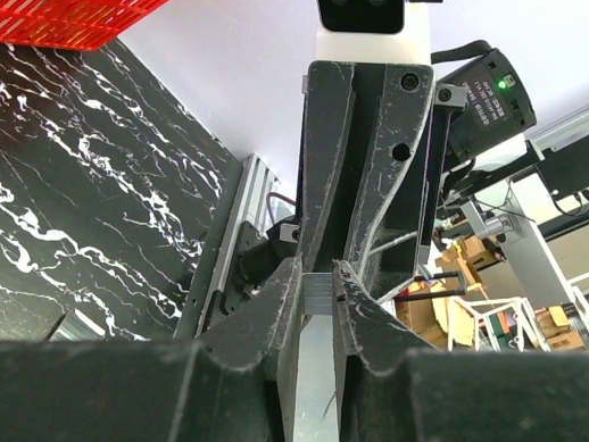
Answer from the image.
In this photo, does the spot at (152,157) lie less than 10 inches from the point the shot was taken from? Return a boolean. False
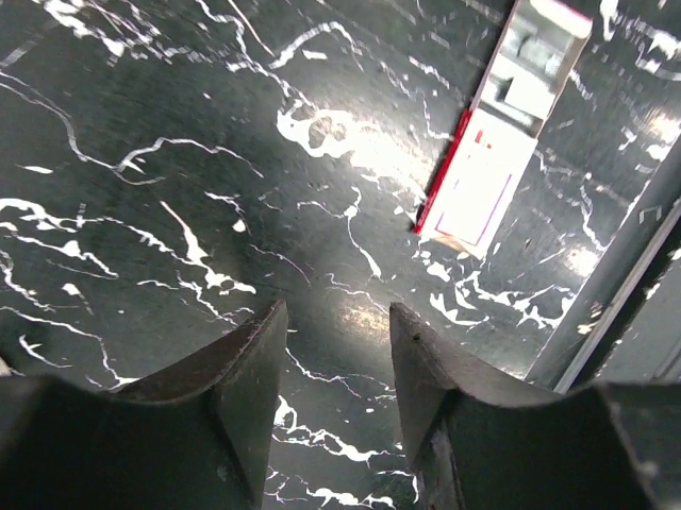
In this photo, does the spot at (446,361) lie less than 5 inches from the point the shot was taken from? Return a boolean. True
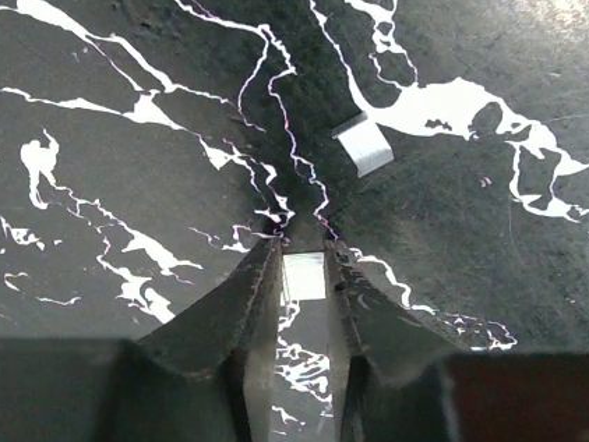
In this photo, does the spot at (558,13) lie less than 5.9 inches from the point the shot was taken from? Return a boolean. True
